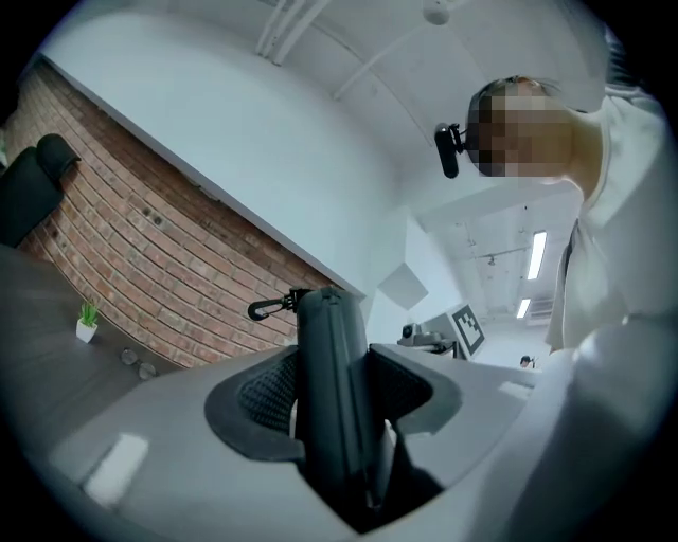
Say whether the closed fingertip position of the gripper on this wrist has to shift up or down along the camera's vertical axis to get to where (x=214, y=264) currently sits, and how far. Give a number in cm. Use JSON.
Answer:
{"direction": "up", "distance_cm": 7.0}

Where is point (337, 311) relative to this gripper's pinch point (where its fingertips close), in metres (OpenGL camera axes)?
(-0.007, 0.022, -0.001)

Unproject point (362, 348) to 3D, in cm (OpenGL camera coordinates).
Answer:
(1.9, -5.6, -10.3)

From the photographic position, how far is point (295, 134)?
0.78 metres

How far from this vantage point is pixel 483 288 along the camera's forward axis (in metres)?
2.85

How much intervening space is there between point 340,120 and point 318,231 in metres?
1.23

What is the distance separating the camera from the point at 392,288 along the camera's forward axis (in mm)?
951

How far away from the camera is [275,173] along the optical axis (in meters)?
0.67

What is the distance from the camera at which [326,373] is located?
9.0cm

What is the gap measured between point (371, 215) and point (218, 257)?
0.98 meters

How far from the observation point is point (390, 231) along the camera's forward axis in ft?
3.48

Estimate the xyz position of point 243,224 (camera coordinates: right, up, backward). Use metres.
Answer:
(-0.432, 0.202, -0.674)

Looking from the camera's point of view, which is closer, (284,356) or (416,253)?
(284,356)

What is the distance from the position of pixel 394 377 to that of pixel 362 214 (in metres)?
1.07

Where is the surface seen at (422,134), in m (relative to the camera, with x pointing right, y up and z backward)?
(0.936, 1.442, -1.299)

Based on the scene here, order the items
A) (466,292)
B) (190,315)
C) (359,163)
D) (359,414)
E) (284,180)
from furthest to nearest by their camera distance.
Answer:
(466,292) > (359,163) > (284,180) > (190,315) > (359,414)

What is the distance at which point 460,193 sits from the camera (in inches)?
36.06

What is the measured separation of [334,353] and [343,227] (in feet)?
2.82

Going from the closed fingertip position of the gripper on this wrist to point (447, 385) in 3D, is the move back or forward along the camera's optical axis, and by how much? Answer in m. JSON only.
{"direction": "back", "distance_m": 0.060}

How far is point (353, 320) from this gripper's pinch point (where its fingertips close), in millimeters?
17

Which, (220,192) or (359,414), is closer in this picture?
(359,414)

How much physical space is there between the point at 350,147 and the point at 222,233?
1.16 meters

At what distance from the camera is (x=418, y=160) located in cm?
148.8

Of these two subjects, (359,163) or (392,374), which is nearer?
(392,374)

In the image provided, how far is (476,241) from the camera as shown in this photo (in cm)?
203.6

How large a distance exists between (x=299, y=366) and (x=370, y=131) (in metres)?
2.14

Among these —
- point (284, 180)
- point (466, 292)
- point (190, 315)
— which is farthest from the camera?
point (466, 292)
